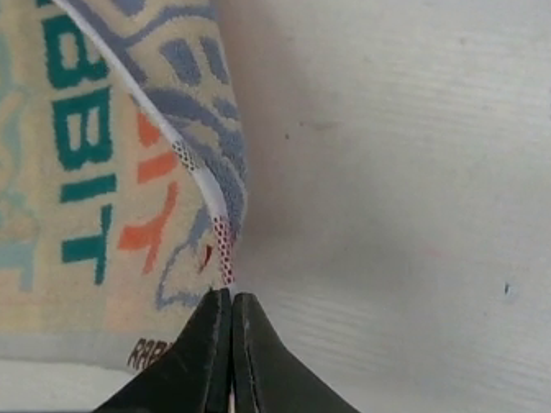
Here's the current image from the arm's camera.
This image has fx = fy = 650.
Using depth, how far is the surface at (248, 100) from the surface at (300, 295)? Round it. -> A straight line from the surface at (248, 100) to the surface at (300, 295) would be 9 cm long.
Distance of the surface at (300, 295) from the lens? Round it. -> The surface at (300, 295) appears at a camera distance of 29 cm.
What is the distance between the camera and the surface at (317, 300)? Round it. -> The range from the camera to the surface at (317, 300) is 29 cm.
i need the depth for the surface at (248, 100)
Round it. -> In this image, the depth of the surface at (248, 100) is roughly 29 cm.
distance camera the surface at (117, 166)
Round it. -> The z-distance from the camera to the surface at (117, 166) is 29 cm.
camera to the surface at (273, 233) distance pls
Round it. -> The camera sees the surface at (273, 233) at a depth of 29 cm.
Say the depth of the surface at (176, 79). Round it. -> The image puts the surface at (176, 79) at a depth of 21 cm.
